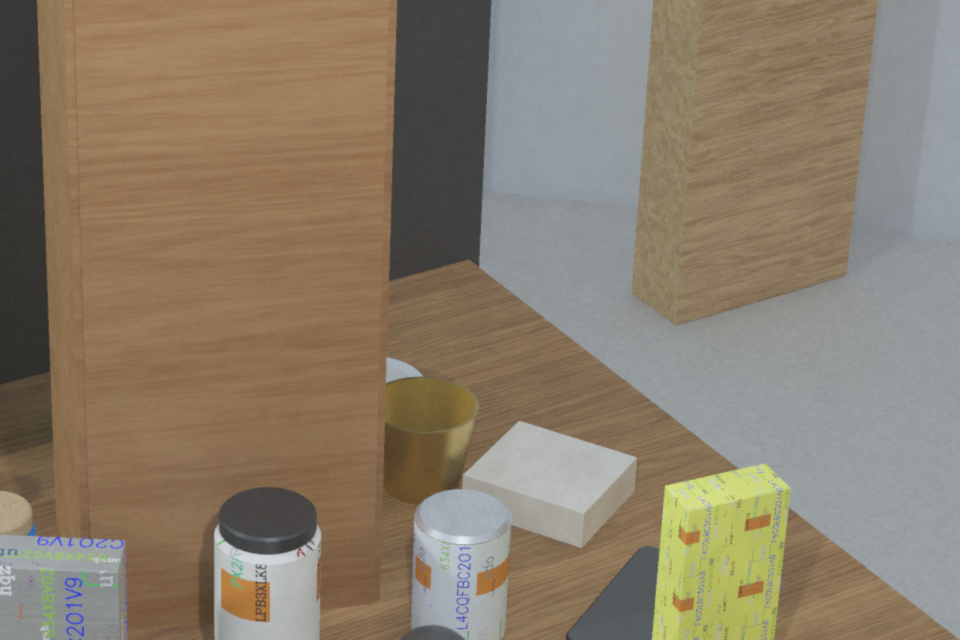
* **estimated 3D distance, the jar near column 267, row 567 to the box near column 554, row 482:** 0.4 metres
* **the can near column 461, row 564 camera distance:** 2.2 metres
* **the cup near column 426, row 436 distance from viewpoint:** 2.4 metres
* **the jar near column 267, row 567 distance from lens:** 2.1 metres
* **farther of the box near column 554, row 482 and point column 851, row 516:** Point column 851, row 516
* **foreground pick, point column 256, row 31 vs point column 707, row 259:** Point column 256, row 31
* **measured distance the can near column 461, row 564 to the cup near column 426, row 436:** 0.2 metres
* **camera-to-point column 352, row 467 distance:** 2.2 metres
